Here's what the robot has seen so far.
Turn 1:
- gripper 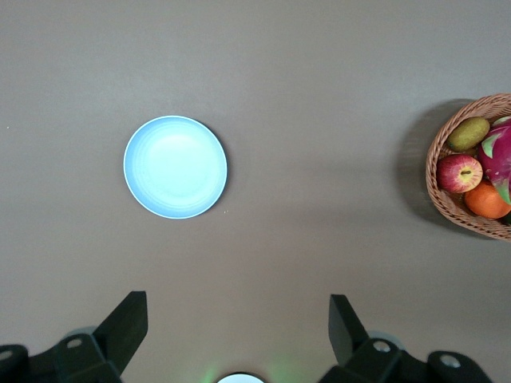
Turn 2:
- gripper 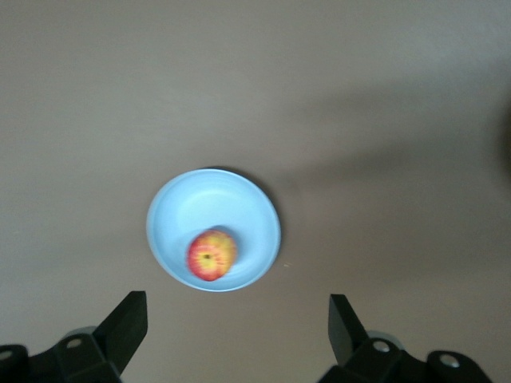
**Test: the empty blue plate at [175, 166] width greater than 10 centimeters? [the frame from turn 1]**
Yep.

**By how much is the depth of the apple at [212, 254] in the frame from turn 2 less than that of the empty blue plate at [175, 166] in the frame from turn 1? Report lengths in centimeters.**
17.4 centimeters.

